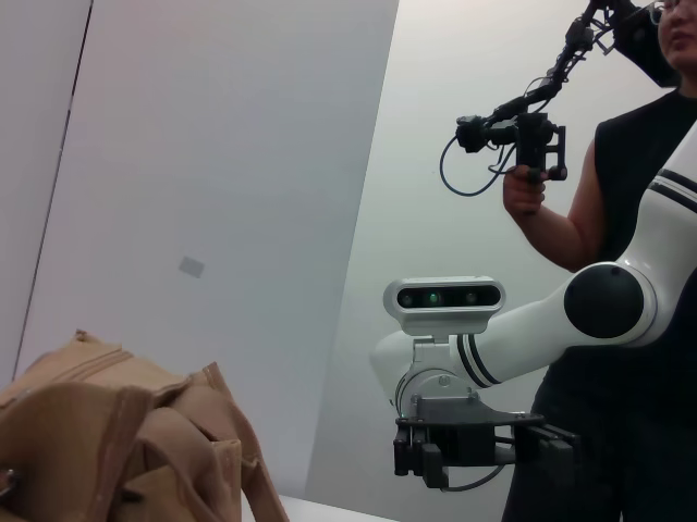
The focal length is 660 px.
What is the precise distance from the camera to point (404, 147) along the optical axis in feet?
6.140

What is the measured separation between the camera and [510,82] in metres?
1.847

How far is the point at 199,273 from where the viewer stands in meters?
0.853

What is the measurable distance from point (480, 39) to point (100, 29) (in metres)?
1.258

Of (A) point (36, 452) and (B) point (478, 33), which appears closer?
(A) point (36, 452)

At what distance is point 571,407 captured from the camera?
109.4 centimetres

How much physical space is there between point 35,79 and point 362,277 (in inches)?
46.73

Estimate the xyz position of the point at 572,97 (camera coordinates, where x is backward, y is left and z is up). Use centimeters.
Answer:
(-172.6, -59.5, 43.2)

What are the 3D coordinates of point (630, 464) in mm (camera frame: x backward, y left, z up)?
(-1001, -431, -301)

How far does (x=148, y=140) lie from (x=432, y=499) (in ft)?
4.415

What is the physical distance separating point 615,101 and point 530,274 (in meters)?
0.496

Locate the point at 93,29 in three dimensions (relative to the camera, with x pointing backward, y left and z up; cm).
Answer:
(-85.6, 31.7, 30.0)

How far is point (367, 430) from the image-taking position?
5.984ft

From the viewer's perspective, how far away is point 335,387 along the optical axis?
72.27 inches

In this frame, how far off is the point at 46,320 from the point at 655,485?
0.869 metres

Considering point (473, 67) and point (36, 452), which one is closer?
point (36, 452)

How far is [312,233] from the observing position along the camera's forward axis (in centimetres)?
85.5

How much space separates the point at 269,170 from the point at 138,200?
0.172m

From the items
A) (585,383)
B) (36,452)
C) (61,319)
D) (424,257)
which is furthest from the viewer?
(424,257)

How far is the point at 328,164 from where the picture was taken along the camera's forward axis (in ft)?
2.810

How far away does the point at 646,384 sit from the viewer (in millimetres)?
993

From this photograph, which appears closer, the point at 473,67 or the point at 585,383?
the point at 585,383

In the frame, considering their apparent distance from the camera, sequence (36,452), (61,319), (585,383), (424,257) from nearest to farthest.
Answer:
1. (36,452)
2. (61,319)
3. (585,383)
4. (424,257)
